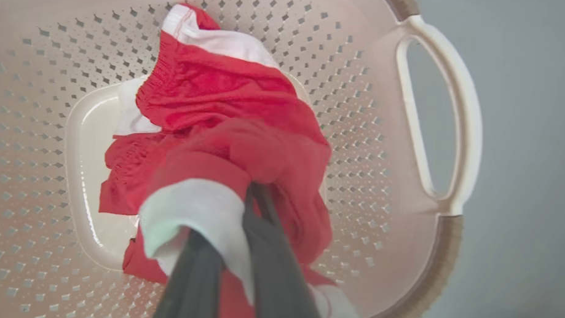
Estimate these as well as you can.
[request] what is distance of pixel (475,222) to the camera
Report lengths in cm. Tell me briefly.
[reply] The image puts pixel (475,222) at a depth of 37.4 cm.
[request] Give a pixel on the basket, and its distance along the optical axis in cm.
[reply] (5,132), 18.8 cm
